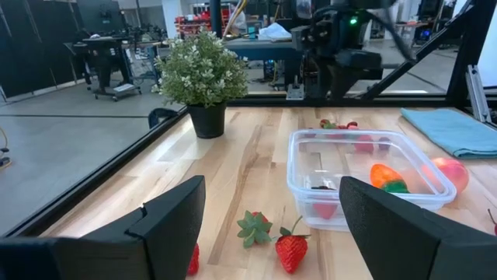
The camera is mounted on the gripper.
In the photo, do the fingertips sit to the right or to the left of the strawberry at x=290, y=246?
left

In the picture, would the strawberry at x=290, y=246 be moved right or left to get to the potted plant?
left

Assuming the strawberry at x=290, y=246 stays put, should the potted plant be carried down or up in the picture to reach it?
down

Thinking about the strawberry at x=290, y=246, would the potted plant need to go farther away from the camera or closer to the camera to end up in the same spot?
closer

